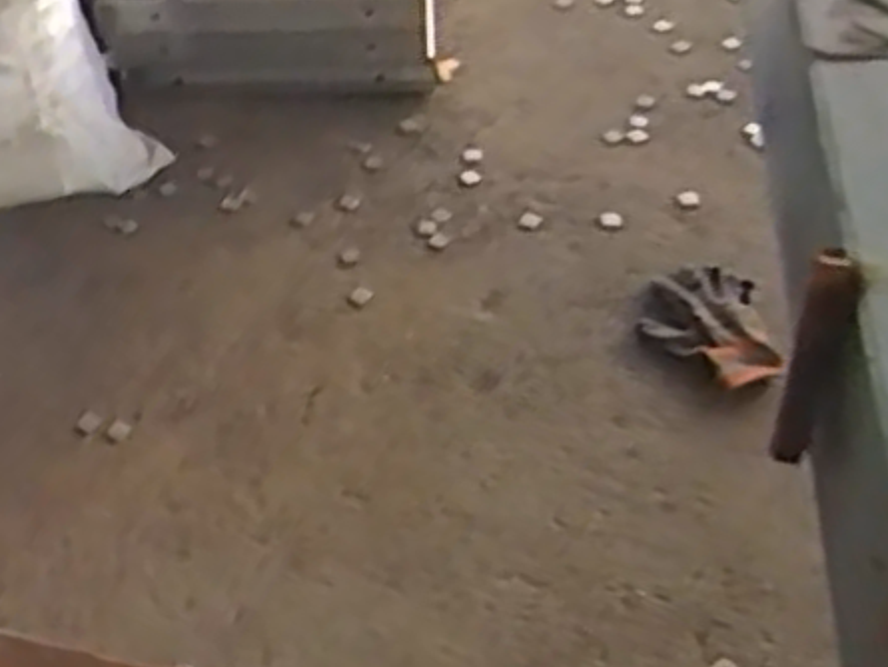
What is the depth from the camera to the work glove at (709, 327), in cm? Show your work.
Opposite edges: (648, 283), (784, 363)
True span across the view ≈ 18.0 cm
Span in pixels = √((784 - 648)² + (363 - 283)²) = 158 px
Focal length ≈ 1300 px
Depth = focal length · true span / span in pixels = 1300 · 18.0 / 158 = 148.1 cm
